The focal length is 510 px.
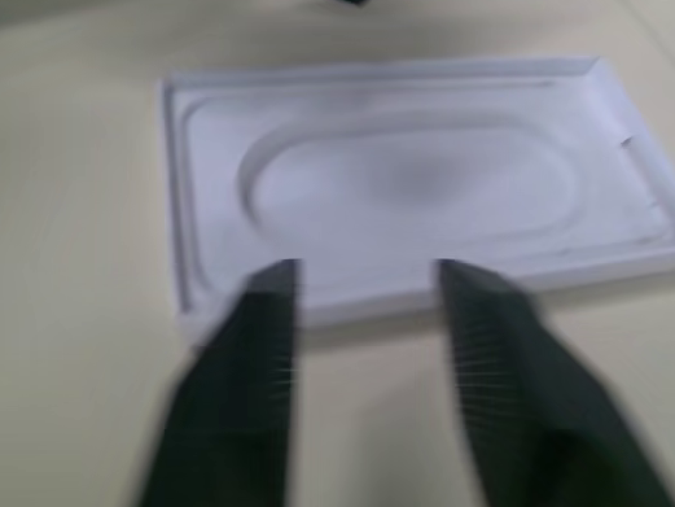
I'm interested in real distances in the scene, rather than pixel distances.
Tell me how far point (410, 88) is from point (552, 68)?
6.7cm

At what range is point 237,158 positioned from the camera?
0.560ft

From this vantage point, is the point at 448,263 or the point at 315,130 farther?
the point at 315,130

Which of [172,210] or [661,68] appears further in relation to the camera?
[661,68]

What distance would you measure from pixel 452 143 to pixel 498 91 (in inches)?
1.41

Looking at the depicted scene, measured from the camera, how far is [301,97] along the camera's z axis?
188mm

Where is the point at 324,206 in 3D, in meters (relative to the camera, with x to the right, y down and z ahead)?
(-0.004, -0.015, 0.168)

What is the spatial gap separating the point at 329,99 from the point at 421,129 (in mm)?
37

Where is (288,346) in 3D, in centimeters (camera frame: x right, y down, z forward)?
(-0.7, 1.4, 7.5)

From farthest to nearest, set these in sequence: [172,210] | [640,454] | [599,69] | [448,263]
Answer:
[599,69] → [172,210] → [448,263] → [640,454]

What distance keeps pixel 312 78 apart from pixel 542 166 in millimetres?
93

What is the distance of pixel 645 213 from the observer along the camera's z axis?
0.19 meters

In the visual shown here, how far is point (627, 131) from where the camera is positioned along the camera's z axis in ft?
0.68

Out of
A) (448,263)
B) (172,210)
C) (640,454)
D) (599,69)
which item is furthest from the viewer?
(599,69)

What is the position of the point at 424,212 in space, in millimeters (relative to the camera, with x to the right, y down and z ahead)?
(29, -14, 174)

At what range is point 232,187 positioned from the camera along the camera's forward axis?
16.4cm

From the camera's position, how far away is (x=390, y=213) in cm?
17.1

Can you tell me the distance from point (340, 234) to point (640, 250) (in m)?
0.10

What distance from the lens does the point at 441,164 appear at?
0.19 metres

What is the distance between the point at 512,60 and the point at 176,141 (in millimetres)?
143

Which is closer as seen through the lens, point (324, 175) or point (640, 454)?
point (640, 454)

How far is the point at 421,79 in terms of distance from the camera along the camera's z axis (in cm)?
20.3

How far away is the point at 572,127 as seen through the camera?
20.5cm
